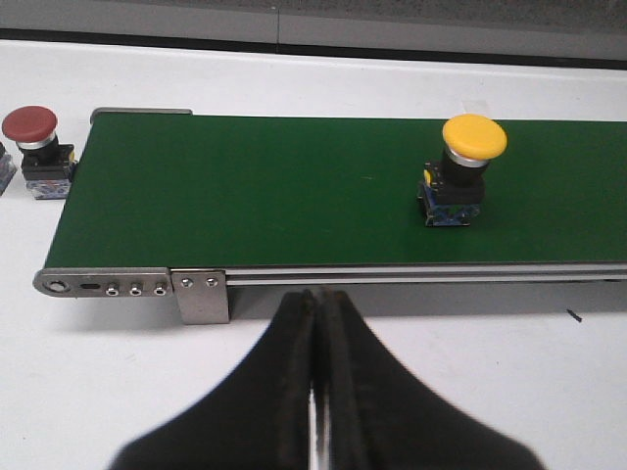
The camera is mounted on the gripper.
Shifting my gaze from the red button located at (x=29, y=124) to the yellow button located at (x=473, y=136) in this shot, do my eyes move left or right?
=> right
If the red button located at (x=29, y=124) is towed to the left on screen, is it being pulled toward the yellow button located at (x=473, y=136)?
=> no
